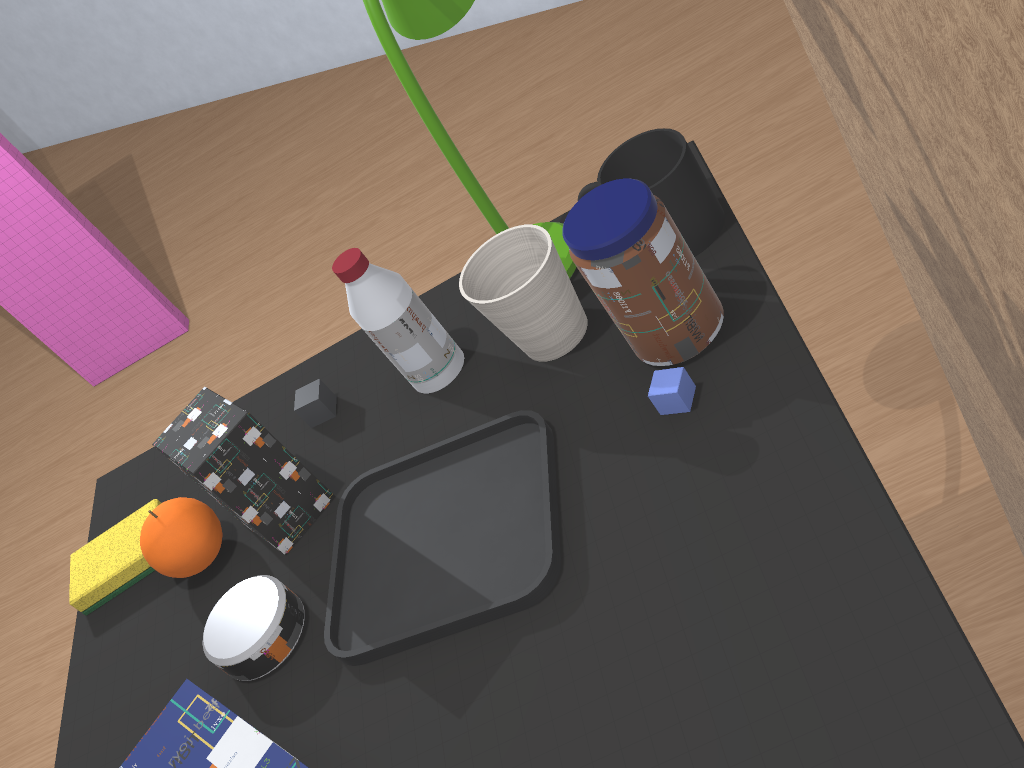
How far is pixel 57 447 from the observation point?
3.42m

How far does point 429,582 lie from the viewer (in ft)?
3.20

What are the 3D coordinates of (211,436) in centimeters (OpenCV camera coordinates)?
(-25.5, 4.5, 103.3)

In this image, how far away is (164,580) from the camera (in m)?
1.16

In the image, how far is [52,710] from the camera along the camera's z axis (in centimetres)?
267.7

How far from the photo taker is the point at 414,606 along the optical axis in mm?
966

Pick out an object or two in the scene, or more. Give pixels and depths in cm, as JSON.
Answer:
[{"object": "can", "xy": [253, 628], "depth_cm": 99.6}, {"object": "block", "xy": [672, 391], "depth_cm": 94.0}]

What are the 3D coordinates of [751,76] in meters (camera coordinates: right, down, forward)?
(0.564, -0.724, 2.870)

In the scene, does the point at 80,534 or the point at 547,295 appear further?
the point at 80,534

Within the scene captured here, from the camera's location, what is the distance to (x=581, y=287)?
1123 millimetres

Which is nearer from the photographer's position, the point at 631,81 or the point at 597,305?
the point at 597,305

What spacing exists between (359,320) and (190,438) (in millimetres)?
178

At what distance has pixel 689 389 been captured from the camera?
956mm

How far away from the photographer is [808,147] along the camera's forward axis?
2598 mm

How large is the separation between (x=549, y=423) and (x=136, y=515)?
45.5cm

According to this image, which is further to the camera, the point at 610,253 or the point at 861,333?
the point at 861,333

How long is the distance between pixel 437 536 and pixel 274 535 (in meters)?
0.17

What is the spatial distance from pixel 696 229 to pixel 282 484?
0.42 metres
